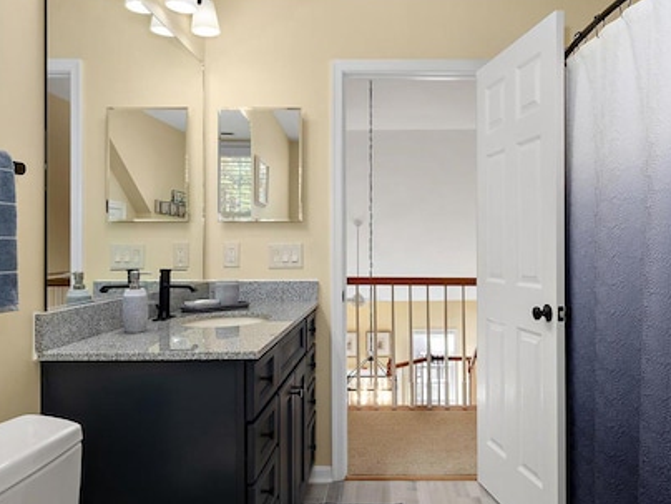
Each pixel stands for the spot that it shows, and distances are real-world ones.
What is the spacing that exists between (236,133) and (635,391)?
2152 millimetres

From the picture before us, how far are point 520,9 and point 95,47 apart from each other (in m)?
2.01

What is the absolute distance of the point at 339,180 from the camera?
111 inches

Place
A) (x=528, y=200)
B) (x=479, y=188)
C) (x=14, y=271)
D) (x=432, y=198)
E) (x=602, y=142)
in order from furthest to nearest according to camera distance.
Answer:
(x=432, y=198), (x=479, y=188), (x=528, y=200), (x=602, y=142), (x=14, y=271)

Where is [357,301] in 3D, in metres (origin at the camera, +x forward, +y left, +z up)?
(4.05, -0.18, -0.37)

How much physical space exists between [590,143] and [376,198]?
5.34m

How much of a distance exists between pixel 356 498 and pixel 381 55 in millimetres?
2206

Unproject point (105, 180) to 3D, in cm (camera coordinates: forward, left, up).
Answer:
(204, 80, 25)

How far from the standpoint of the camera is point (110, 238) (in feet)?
6.77

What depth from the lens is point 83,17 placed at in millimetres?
1854

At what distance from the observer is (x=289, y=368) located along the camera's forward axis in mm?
2059

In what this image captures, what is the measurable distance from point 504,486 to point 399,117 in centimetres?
468

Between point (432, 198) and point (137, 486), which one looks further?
point (432, 198)

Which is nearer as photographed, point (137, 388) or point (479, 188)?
point (137, 388)

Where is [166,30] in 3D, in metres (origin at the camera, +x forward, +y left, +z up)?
(2.47, 0.72, 0.96)

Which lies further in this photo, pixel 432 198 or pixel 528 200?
pixel 432 198

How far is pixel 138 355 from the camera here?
5.05 feet

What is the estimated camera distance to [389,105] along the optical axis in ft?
18.7

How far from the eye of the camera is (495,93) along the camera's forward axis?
2.46m

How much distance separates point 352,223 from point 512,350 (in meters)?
5.08

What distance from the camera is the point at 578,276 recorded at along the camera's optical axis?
198 cm

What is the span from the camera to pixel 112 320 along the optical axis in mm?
1982

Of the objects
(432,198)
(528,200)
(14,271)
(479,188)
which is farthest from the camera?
(432,198)
